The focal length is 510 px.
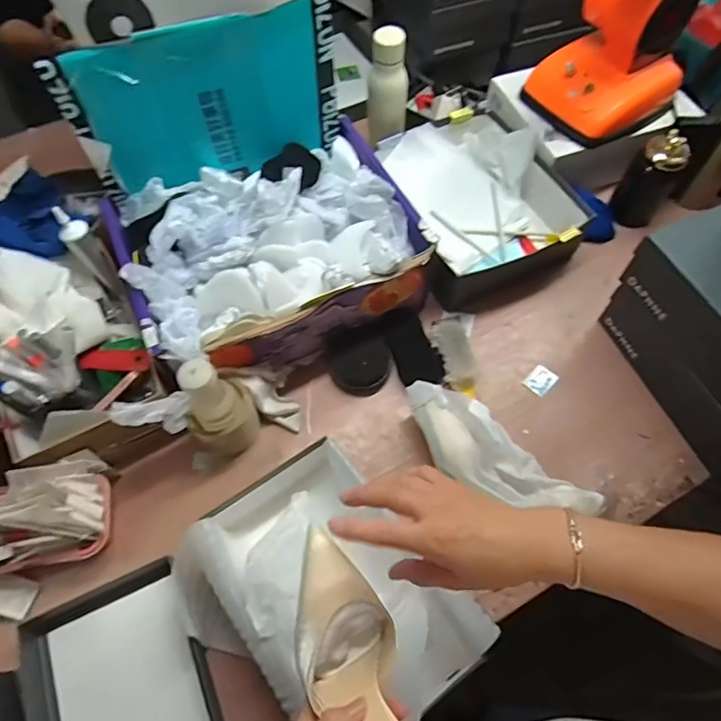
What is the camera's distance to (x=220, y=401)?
2.010 ft

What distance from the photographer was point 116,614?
57.8 centimetres

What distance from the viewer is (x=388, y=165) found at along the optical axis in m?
0.878

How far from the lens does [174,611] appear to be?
59.7cm

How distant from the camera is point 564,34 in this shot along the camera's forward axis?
913 mm

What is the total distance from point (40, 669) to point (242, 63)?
77.3 centimetres

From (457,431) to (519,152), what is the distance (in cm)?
48.1

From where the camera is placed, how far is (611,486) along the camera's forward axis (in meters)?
0.667

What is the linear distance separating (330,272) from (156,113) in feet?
1.011

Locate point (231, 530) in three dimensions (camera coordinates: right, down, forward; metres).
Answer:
(-0.160, 0.211, 0.630)

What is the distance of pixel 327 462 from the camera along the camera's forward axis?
0.644 meters

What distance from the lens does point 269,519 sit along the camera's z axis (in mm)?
634

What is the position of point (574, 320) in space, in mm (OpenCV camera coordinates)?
(324, -61, 767)

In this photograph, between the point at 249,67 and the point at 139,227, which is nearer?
the point at 249,67

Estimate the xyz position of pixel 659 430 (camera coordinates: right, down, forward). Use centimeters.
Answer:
(42.4, 9.9, 71.8)

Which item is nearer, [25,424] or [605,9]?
[25,424]

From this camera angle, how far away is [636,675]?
0.672m

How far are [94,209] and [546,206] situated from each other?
720mm

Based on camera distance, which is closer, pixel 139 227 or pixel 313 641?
pixel 313 641

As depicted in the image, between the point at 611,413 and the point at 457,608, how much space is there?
36.7cm

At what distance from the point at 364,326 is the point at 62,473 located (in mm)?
442

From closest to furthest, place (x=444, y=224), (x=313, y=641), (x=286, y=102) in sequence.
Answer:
1. (x=313, y=641)
2. (x=286, y=102)
3. (x=444, y=224)

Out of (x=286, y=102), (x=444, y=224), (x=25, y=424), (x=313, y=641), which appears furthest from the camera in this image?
(x=444, y=224)
